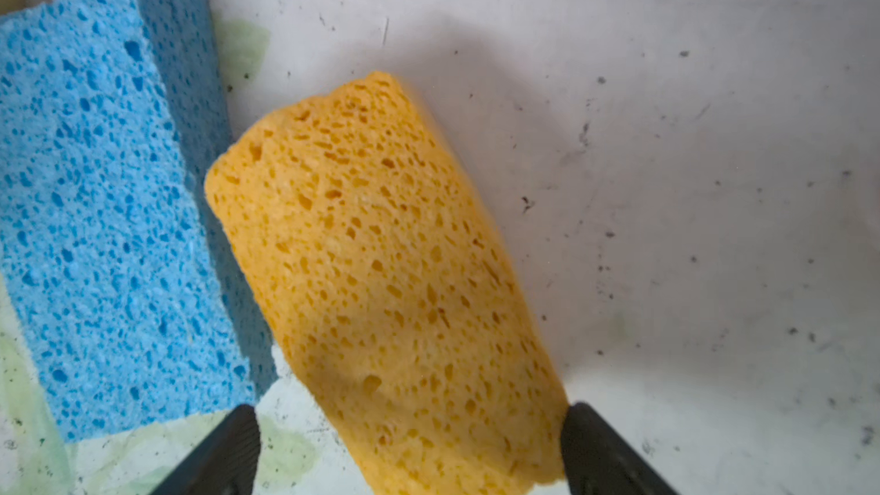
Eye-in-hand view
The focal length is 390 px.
> Setting something down next to the bright yellow sponge at pixel (342,195) but not between the blue sponge at pixel (83,101) and the bright yellow sponge at pixel (342,195), which side of the bright yellow sponge at pixel (342,195) should it go, left or right? Return JSON.
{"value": "right"}
> Is it wrong to say that the blue sponge at pixel (83,101) sits right of the bright yellow sponge at pixel (342,195) from the camera's point of view? Return JSON.
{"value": "yes"}
> Sliding a ruler held flat across the picture from its bottom edge upward, which of the bright yellow sponge at pixel (342,195) or the blue sponge at pixel (83,101) does the ruler reach first? Return JSON.
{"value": "the bright yellow sponge"}
